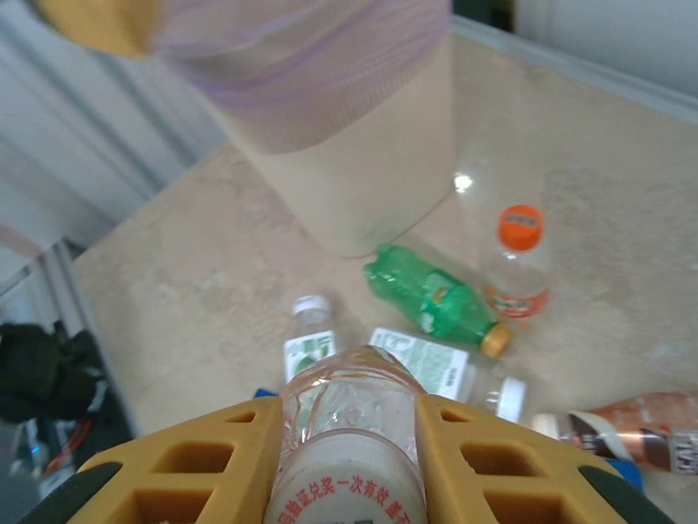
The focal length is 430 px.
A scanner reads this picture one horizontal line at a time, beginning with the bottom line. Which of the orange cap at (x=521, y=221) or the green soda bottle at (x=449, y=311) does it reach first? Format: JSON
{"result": "the green soda bottle"}
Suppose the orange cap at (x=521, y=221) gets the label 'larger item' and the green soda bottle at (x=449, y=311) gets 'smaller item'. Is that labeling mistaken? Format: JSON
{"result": "yes"}
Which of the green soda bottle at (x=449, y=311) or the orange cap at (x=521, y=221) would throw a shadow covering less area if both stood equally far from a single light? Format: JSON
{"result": "the orange cap"}
